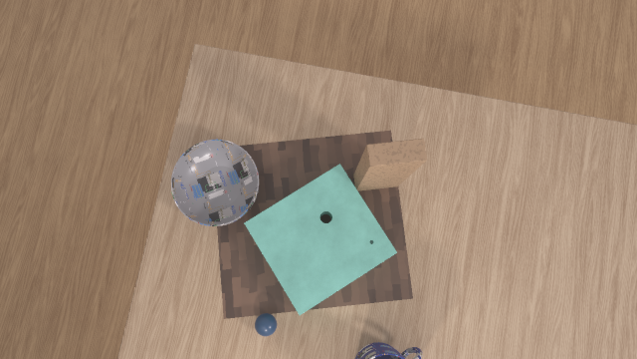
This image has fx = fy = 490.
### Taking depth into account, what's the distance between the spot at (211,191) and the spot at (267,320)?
around 261 mm

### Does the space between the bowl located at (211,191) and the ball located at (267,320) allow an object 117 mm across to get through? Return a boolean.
true

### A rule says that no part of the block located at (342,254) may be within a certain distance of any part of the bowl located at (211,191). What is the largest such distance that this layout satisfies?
around 13 mm

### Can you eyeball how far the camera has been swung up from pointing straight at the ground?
around 9 deg

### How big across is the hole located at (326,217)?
around 22 mm

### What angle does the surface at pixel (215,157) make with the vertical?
around 56 deg

